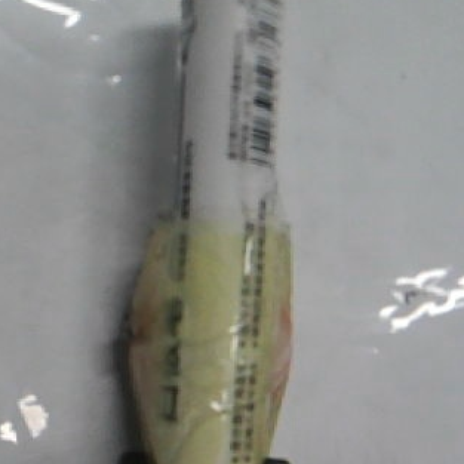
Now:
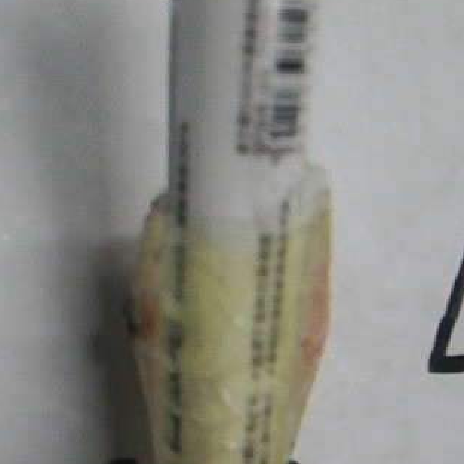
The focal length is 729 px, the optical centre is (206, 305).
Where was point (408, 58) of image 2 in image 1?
out of view
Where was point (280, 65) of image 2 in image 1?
moved
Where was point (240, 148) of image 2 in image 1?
moved
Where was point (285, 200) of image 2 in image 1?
moved
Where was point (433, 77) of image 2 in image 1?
out of view
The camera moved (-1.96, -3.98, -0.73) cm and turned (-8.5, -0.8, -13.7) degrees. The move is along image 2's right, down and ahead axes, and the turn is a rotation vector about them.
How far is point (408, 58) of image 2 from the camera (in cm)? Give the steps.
In image 1: out of view, so can't triangulate
Depth ≈ 12.5 cm
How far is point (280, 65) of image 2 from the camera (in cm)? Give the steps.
In image 1: it moved, so can't triangulate
Depth ≈ 7.2 cm
